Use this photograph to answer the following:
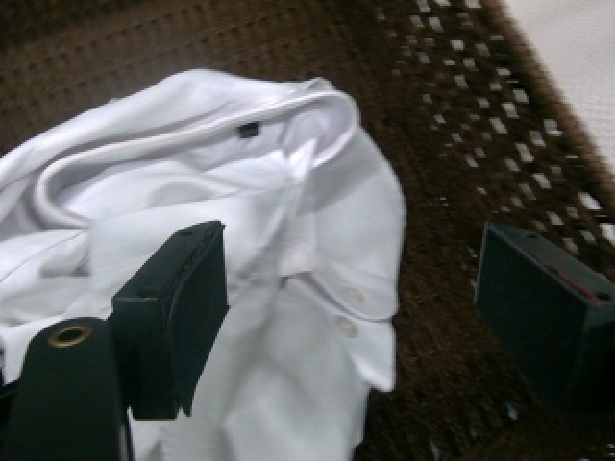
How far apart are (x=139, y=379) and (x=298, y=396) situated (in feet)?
0.456

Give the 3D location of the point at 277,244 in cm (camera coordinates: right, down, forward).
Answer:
(-1.5, 0.7, 21.3)

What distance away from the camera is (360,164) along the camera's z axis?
0.779 feet

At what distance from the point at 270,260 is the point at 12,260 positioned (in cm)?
12.3

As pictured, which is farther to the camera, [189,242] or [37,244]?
[37,244]

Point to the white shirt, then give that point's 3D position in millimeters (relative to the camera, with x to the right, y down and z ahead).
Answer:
(195, 193), at (-59, -20, 219)

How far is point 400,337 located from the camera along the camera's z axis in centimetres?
22.5

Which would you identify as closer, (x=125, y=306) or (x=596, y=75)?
(x=125, y=306)

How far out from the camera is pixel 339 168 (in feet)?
0.763

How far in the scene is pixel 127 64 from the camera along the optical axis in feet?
0.871

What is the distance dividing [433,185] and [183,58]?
0.176 metres

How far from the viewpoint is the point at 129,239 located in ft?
0.676

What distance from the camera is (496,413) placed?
0.215 m

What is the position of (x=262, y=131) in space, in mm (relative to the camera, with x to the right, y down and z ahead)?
(-24, -53, 225)

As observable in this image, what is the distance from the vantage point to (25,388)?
0.184 ft

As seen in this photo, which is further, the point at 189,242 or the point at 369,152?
the point at 369,152

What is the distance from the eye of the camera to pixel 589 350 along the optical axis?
0.067 meters
